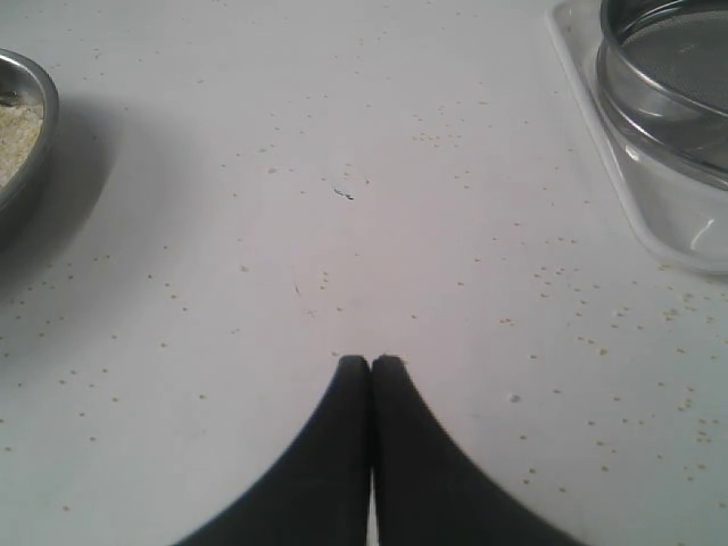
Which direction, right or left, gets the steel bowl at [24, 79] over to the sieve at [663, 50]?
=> Right
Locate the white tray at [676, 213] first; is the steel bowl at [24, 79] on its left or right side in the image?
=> Left
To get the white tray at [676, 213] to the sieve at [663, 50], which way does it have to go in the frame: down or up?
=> Up
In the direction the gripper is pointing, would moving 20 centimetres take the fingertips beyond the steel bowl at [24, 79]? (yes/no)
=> No
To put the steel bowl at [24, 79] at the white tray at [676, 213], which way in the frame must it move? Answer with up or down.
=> Down
